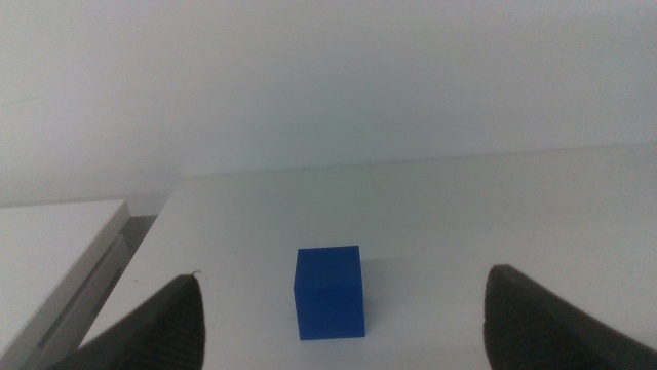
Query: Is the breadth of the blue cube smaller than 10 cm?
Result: yes
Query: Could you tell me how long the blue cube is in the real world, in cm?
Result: around 6.8 cm
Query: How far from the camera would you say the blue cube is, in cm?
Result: around 34.5 cm
